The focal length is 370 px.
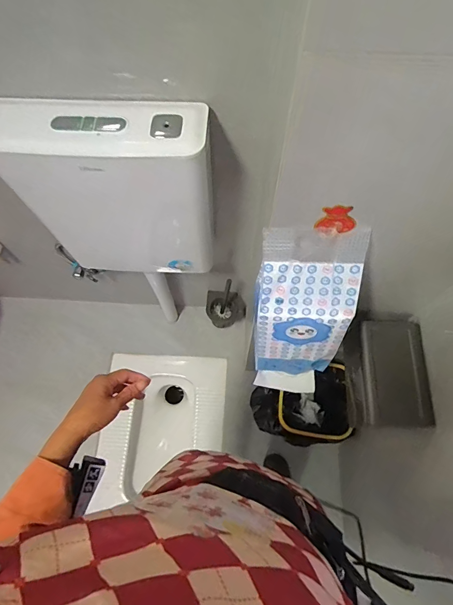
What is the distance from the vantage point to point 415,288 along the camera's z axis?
2.417ft

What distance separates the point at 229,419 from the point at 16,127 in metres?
1.179

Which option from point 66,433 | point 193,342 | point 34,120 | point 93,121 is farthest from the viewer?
point 193,342

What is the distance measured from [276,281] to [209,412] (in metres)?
0.977

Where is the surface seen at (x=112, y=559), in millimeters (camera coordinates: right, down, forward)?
(-71, 161, 230)

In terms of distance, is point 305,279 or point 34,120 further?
point 34,120

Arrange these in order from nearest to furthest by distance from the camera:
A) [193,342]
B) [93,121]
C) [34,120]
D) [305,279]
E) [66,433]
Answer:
1. [66,433]
2. [305,279]
3. [93,121]
4. [34,120]
5. [193,342]

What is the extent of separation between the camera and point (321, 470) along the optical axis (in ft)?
4.194

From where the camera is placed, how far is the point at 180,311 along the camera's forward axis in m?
1.530

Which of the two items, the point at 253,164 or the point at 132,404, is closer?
the point at 253,164

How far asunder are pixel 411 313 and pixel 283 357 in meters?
0.294

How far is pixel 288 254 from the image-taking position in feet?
1.787

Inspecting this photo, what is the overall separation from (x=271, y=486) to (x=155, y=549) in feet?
0.686

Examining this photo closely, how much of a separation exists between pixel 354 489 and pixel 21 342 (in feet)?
4.447

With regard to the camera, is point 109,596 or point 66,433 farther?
point 66,433

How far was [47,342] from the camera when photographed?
1548 millimetres

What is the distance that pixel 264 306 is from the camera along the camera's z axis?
0.605 m

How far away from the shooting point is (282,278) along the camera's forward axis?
1.871 ft

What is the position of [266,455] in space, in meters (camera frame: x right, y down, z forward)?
(0.149, 0.568, 1.367)

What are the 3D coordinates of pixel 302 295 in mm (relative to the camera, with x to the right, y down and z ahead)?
(122, -11, 585)

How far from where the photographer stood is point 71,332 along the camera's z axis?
1.526 m

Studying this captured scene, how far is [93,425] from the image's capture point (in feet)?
1.563

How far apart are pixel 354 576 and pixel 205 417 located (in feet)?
3.364
